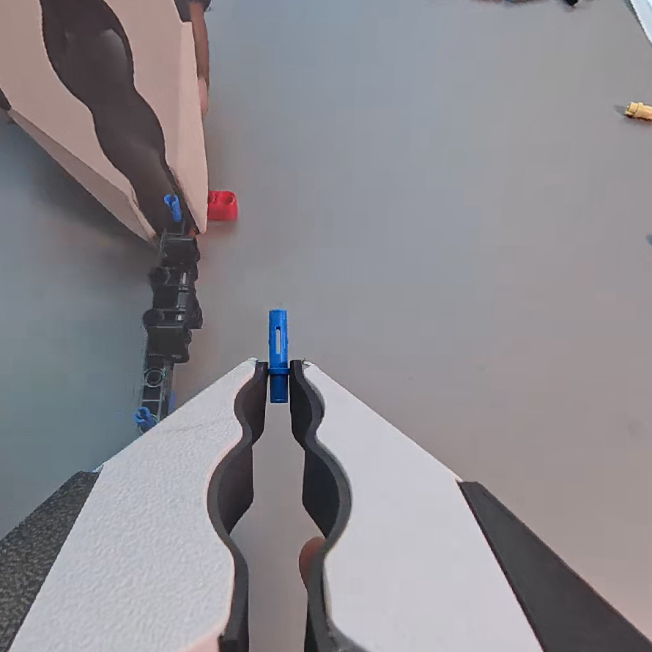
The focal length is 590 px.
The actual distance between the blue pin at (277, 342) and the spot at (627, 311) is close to 14.8 cm.
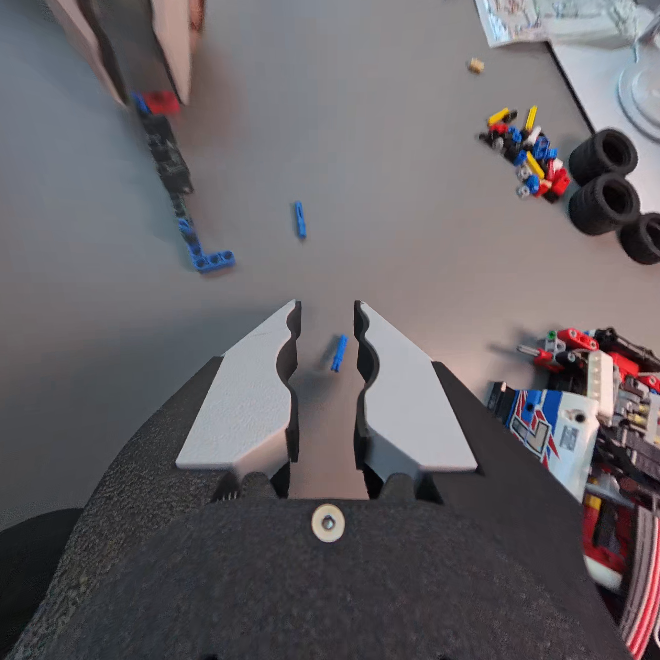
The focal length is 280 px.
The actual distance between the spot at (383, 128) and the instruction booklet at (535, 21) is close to 20.7 cm.
